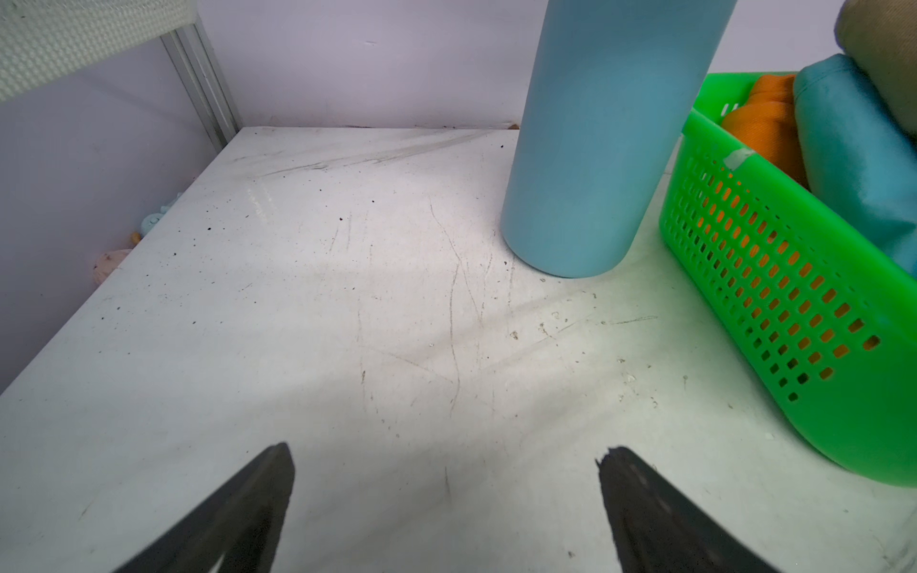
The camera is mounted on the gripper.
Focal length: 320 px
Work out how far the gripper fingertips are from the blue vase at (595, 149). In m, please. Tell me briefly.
About 0.157 m.
